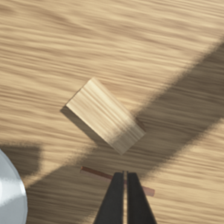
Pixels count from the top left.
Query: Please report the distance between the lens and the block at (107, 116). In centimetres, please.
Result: 16.0 centimeters.
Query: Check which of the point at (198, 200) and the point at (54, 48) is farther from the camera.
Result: The point at (198, 200).
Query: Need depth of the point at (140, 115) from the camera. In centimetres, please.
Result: 17.8 centimeters.
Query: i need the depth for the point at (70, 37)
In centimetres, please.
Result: 16.3 centimeters.
